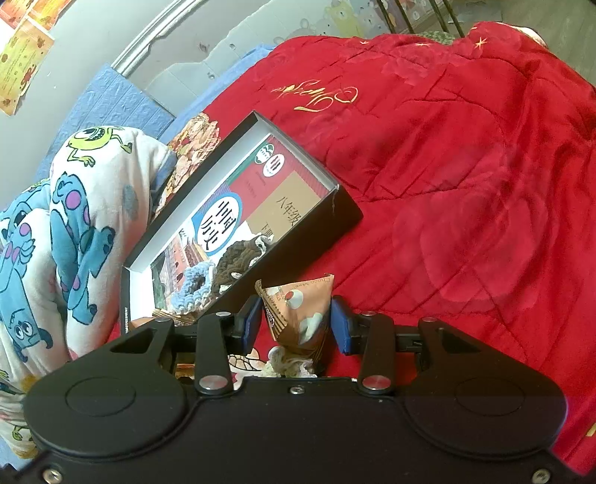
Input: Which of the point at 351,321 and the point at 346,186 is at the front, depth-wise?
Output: the point at 351,321
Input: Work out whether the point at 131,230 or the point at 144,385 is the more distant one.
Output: the point at 131,230
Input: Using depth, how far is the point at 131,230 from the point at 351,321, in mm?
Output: 455 millimeters
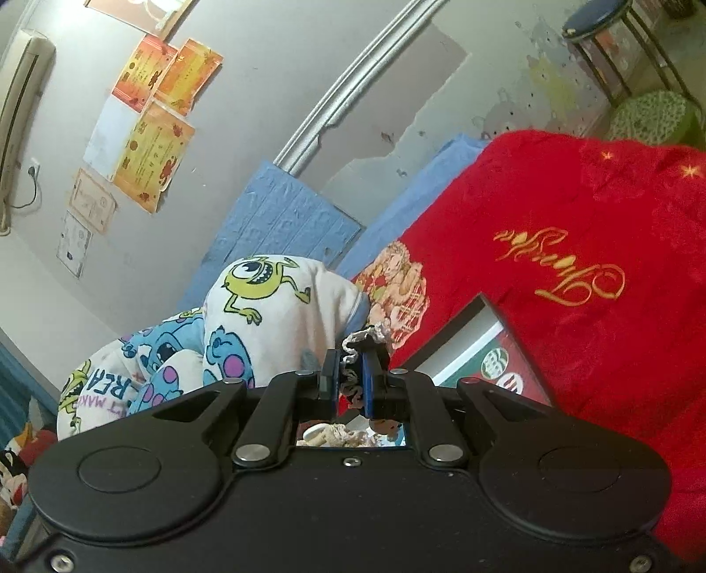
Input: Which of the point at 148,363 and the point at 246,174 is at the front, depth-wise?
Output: the point at 148,363
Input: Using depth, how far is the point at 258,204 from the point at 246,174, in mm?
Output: 116 millimeters
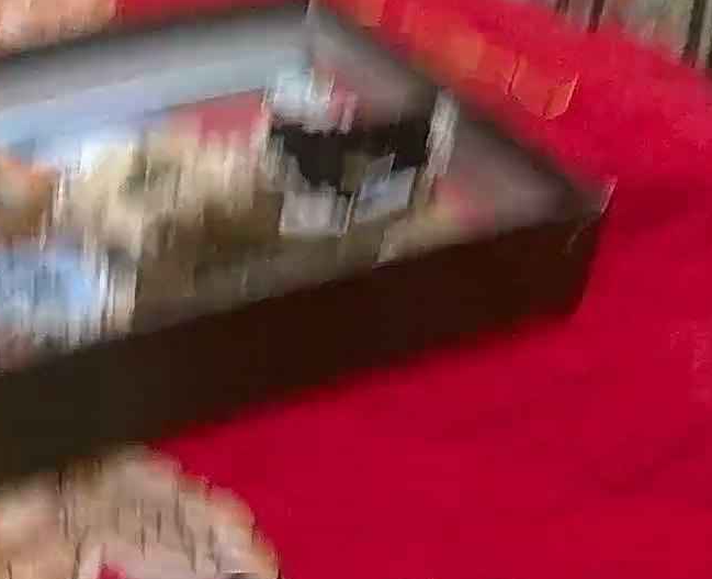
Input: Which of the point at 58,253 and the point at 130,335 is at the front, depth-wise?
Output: the point at 130,335
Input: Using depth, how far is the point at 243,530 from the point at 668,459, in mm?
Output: 115 millimeters
